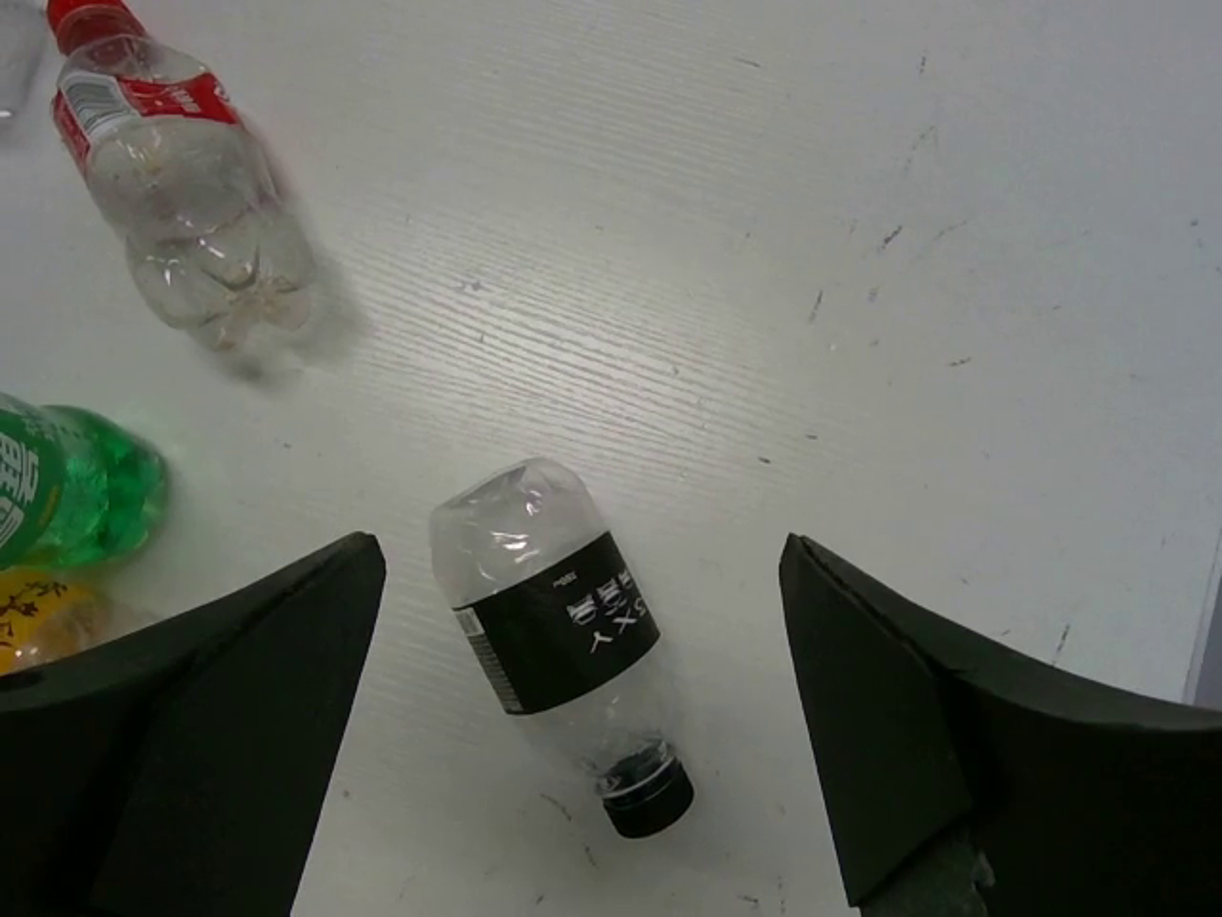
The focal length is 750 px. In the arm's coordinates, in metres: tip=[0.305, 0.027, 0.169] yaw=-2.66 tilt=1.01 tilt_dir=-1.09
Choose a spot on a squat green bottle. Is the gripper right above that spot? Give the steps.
Squat green bottle: pixel (83, 486)
Going straight down, the gripper lands at: (590, 556)
Error right in the picture ≈ -0.174 m
Error up in the picture ≈ 0.022 m
Picture right, in the arm's axes = (cos(yaw), sin(yaw)) = (cos(-2.66), sin(-2.66)) = (-0.886, -0.463)
Picture up, in the arm's axes = (-sin(yaw), cos(yaw)) = (0.463, -0.886)
Move = error right × picture right + error up × picture up = -0.174 × (-0.886, -0.463) + 0.022 × (0.463, -0.886) = (0.164, 0.061) m
Goal = tip + move = (0.305, 0.027) + (0.164, 0.061) = (0.469, 0.088) m
Length of the move = √(0.164² + 0.061²) = 0.175 m
Lined up (within 0.02 m)? 0.175 ≥ 0.02, so no
